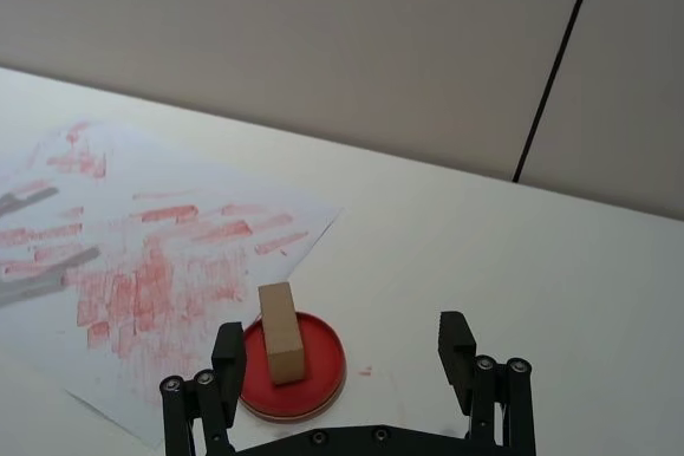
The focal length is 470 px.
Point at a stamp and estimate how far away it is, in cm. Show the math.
Location: (282, 334)
Endpoints: (275, 284), (290, 383)
Size in pixels = √((290 − 275)² + (383 − 284)²) = 100 px
Actual size ≈ 5.4 cm
Depth = focal length × actual size / size in pixels = 470 × 5.4 / 100 = 25.4 cm
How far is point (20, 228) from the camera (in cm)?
34.8
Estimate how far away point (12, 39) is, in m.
0.514
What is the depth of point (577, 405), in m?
0.257
